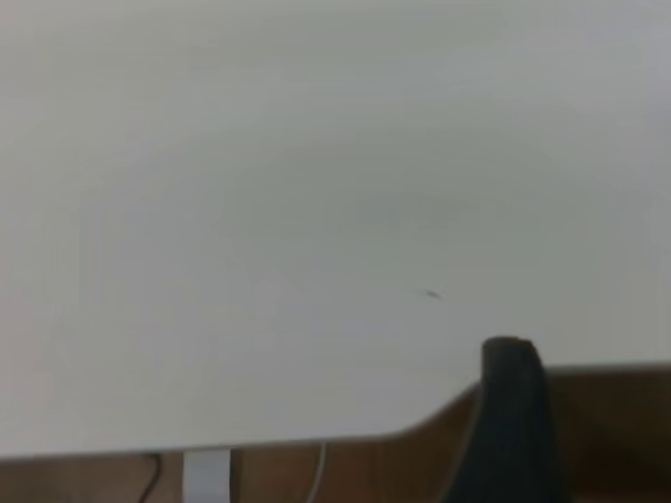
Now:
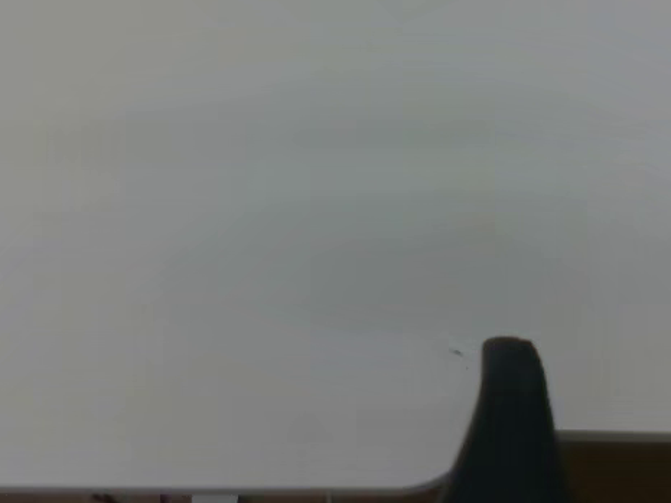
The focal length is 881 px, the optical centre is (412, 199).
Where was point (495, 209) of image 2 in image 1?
[459, 141]
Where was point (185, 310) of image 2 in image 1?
[144, 267]
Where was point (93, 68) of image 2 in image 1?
[22, 12]
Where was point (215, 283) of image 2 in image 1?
[174, 236]
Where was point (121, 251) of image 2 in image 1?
[72, 209]
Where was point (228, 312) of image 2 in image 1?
[190, 266]
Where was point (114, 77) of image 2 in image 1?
[46, 20]
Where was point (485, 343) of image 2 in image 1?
on the gripper
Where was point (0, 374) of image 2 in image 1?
out of view
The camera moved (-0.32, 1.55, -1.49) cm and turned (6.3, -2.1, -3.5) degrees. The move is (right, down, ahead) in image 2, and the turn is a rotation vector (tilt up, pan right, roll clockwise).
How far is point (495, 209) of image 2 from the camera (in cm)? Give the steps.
Same point in image 1: (459, 141)
Lens distortion: small
Without the rotation = (459, 141) rotated by (-6.3, 2.1, 3.5) degrees = (492, 242)
Parallax in y = 242 - 209 = 33 px
Pixels from centre = 242 - 199 = 43 px
Depth = (focal length × move down - pixels from centre × move ahead) / parallax = (881 × 1.55 - 43 × (-1.49)) / 33 = (1365.55 - (-64.07)) / 33 = 1429.62 / 33 = 43.3 cm
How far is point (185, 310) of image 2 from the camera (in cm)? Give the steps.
Same point in image 1: (144, 267)
Lens distortion: small
Without the rotation = (144, 267) rotated by (-6.3, 2.1, 3.5) degrees = (169, 349)
Parallax in y = 349 - 310 = 39 px
Pixels from centre = 349 - 199 = 150 px
Depth = (focal length × move down - pixels from centre × move ahead) / parallax = (881 × 1.55 - 150 × (-1.49)) / 39 = (1365.55 - (-223.5)) / 39 = 1589.05 / 39 = 40.7 cm
